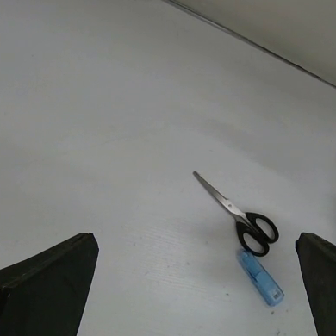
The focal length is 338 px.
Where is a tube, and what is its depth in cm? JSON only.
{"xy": [259, 278], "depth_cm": 45.7}
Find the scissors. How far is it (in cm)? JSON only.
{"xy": [241, 217], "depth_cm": 49.0}
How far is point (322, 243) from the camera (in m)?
0.124
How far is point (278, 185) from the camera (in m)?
0.547
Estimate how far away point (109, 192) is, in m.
0.431
